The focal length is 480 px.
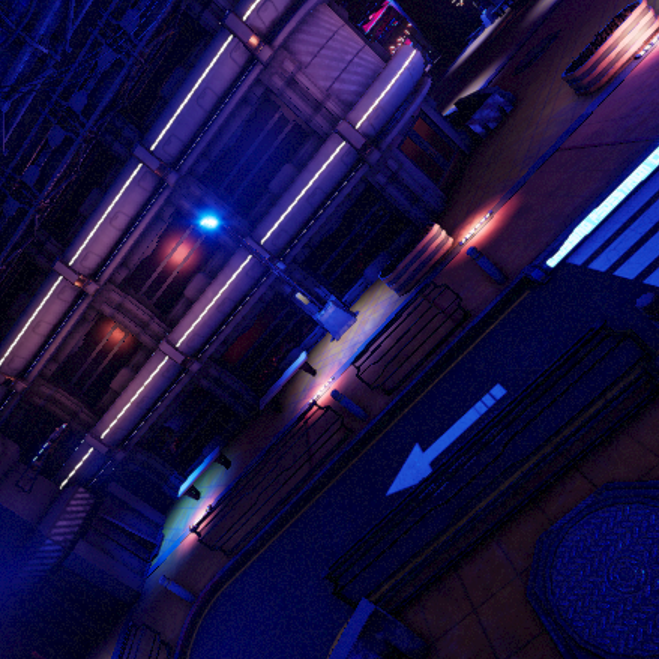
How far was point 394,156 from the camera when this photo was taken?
1701 cm

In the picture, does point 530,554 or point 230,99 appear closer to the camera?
point 530,554

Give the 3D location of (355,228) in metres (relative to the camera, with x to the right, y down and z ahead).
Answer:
(0.81, -3.67, 18.00)

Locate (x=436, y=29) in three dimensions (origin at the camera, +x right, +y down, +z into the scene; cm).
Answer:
(999, -2927, 4926)

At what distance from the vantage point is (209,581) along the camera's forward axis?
12.2 m

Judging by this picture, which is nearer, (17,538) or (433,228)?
(433,228)

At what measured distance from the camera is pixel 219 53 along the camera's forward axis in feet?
48.5

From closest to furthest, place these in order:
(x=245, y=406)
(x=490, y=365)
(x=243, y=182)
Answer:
(x=490, y=365) < (x=243, y=182) < (x=245, y=406)

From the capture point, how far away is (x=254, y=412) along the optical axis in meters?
19.2

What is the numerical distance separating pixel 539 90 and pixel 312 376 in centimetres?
1281

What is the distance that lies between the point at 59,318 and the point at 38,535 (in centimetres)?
765

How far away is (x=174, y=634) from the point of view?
11.7 m

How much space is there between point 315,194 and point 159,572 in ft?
45.6

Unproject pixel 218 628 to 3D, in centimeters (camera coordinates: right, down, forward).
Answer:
(-261, 692, 1073)

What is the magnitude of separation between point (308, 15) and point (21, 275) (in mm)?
13829

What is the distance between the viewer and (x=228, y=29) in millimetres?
14568

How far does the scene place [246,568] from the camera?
457 inches

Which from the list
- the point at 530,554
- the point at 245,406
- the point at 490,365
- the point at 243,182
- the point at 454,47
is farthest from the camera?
the point at 454,47

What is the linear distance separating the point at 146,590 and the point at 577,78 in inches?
796

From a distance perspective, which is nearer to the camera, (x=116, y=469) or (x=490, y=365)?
(x=490, y=365)

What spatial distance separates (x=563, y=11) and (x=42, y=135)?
74.8ft

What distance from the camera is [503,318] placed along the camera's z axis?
1040 cm

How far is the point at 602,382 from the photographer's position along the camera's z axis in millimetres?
7351
